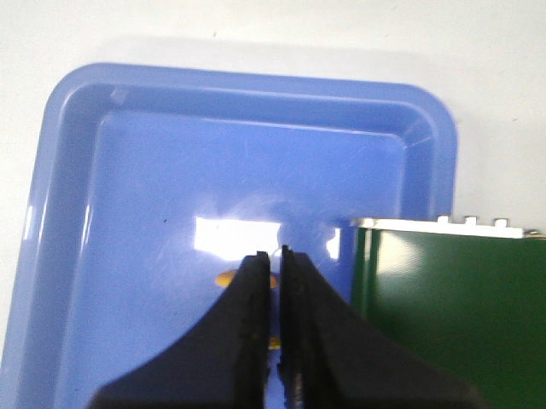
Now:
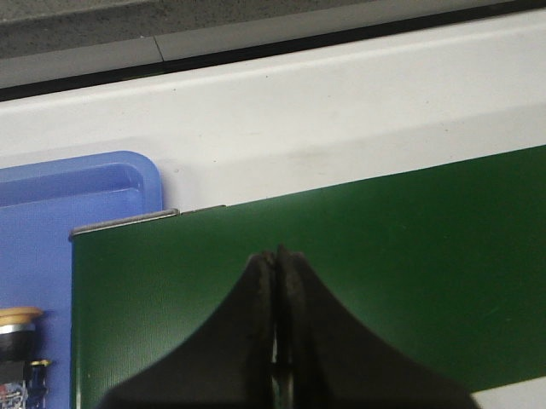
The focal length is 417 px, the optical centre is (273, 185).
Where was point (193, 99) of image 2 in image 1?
[497, 9]
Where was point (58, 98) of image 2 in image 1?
out of view
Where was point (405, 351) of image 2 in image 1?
out of view
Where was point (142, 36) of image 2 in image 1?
out of view
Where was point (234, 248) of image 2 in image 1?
out of view
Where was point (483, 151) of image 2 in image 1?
out of view
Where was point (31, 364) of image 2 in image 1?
hidden
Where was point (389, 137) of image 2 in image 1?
out of view
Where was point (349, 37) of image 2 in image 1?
out of view
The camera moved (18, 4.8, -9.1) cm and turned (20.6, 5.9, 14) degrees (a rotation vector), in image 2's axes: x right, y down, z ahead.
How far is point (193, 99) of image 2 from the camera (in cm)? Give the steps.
Same point in image 1: (497, 9)
Lens distortion: small
With the camera's turn undone = (497, 9) rotated by (-20.6, -5.9, -14) degrees = (402, 134)
Parallax in x = 402 - 193 = 209 px
Pixels from centre = 402 - 273 = 129 px
Depth = (focal length * move right - pixels from centre * move ahead) / parallax = (417 * 18 - 129 * (-9.1)) / 209 = (7506 - (-1173.9)) / 209 = 8679.9 / 209 = 41.5 cm
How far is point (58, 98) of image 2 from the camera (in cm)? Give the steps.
Same point in image 1: out of view, so can't triangulate
Estimated depth ~ 42.3 cm
